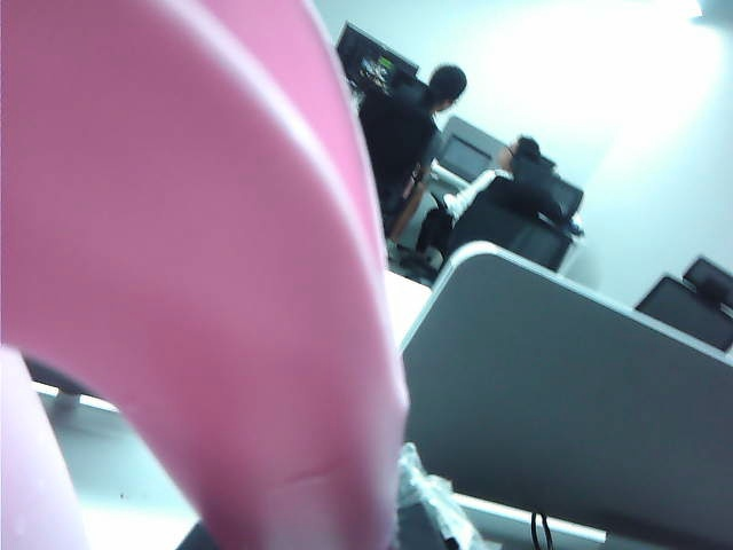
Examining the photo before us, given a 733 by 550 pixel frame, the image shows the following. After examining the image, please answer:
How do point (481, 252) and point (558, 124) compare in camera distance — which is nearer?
point (481, 252)

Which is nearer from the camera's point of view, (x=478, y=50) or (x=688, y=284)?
(x=688, y=284)

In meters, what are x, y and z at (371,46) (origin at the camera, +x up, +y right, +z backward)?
(1.347, -0.009, -3.105)

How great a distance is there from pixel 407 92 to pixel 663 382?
2.342 metres

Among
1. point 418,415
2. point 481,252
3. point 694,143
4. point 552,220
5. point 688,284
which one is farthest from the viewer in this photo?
point 694,143

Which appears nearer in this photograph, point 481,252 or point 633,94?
point 481,252

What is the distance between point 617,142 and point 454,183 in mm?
1066

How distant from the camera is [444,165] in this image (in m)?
3.422

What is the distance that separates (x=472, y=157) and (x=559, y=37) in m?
0.903

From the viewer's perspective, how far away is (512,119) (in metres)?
3.409

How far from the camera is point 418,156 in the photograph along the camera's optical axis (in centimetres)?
284.3

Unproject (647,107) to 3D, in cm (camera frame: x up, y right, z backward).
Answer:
(103.1, 170.4, -325.0)

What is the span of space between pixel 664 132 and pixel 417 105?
1.551 meters

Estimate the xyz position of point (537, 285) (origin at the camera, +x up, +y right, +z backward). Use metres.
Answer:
(-0.013, 0.172, -0.545)

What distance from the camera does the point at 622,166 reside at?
3280mm

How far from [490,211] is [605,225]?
1617 mm

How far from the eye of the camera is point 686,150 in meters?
2.968

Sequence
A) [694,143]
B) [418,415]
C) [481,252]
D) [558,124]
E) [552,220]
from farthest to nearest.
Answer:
[558,124] → [694,143] → [552,220] → [418,415] → [481,252]

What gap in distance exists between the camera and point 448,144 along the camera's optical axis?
3.386 meters

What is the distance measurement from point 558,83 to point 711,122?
35.57 inches

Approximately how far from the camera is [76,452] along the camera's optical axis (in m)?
0.524

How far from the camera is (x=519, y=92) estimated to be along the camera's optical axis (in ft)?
11.064

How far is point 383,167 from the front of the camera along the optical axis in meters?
2.928
